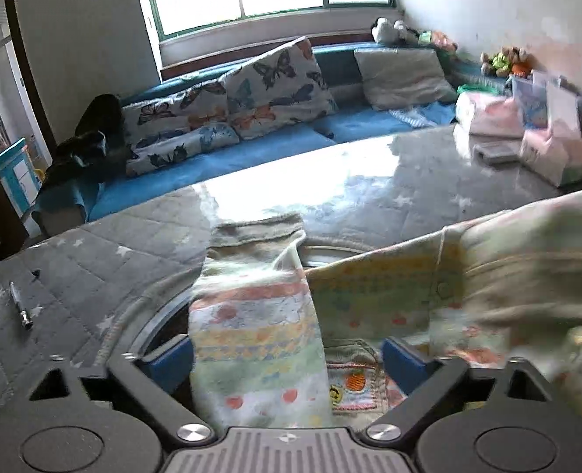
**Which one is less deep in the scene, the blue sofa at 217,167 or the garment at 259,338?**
the garment

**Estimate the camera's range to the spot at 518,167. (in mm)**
385 millimeters

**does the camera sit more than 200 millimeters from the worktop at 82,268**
yes

